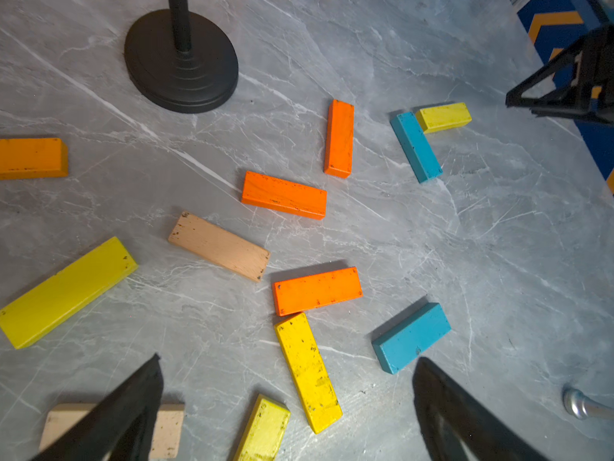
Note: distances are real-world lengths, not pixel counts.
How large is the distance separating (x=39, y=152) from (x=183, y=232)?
0.427ft

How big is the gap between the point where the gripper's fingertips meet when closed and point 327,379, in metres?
0.163

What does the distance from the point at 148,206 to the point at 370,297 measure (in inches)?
9.46

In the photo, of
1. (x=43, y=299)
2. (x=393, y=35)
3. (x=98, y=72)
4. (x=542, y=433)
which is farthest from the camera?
(x=393, y=35)

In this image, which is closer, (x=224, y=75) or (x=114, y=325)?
(x=114, y=325)

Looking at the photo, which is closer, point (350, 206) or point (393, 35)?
point (350, 206)

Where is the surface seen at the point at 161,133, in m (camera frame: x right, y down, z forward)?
(-0.147, -0.092, 0.249)

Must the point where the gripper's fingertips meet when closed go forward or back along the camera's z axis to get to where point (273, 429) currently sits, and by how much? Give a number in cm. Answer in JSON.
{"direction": "forward", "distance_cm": 11.7}

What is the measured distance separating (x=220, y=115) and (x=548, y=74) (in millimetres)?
353

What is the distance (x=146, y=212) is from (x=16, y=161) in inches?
3.96

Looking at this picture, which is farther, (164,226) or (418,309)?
(418,309)

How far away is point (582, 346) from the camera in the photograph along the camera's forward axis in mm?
382

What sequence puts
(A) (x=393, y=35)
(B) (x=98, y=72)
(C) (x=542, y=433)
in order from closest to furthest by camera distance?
(B) (x=98, y=72), (C) (x=542, y=433), (A) (x=393, y=35)

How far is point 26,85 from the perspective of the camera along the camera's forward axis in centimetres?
21.7

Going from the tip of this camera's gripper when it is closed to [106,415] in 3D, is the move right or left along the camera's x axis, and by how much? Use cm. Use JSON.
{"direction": "left", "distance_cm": 4.5}

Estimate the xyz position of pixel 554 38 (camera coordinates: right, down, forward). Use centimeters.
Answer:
(51.1, -37.2, 56.4)

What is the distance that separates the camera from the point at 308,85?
32.6 centimetres

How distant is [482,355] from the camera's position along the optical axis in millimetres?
321

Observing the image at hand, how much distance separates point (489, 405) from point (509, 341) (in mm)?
78

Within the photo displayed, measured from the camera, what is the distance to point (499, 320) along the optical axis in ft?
1.121

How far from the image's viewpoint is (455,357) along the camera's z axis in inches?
12.14

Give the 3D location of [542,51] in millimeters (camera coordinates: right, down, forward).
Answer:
(505, -361, 584)

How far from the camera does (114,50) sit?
25.1 cm

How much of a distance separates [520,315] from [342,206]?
273mm

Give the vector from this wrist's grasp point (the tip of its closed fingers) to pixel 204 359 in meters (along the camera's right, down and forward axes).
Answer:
(-0.083, 0.055, 0.123)

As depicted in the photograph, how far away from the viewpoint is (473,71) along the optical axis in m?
0.450

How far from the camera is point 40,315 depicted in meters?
0.176
